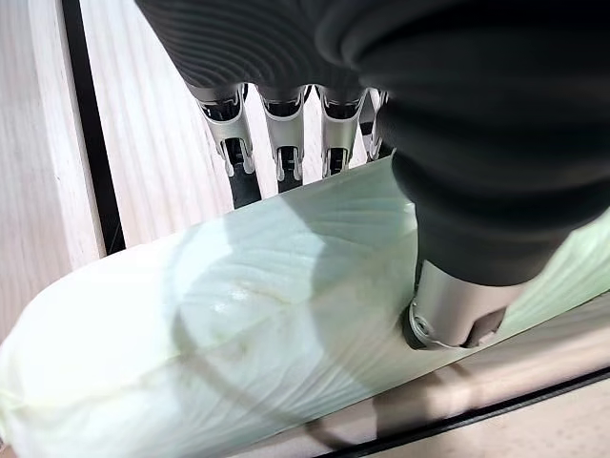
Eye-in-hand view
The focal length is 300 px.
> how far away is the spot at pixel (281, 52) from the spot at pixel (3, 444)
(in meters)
0.121 m
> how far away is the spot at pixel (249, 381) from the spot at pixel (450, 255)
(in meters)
0.063 m
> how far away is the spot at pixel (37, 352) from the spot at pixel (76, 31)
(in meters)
0.170 m
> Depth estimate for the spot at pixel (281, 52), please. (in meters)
0.067 m
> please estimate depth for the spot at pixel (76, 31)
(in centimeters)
16.1 cm
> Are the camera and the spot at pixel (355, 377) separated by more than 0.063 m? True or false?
True
